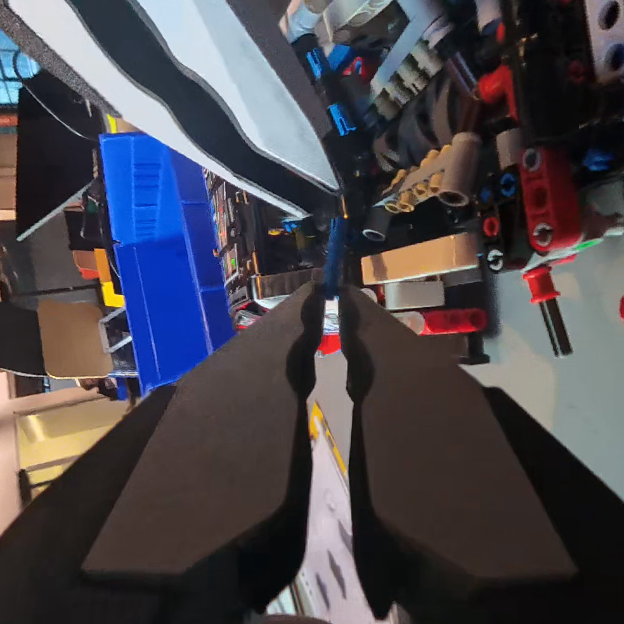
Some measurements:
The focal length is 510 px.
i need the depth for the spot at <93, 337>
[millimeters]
2037 mm
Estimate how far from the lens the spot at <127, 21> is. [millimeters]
147 mm
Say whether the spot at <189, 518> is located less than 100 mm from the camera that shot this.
yep
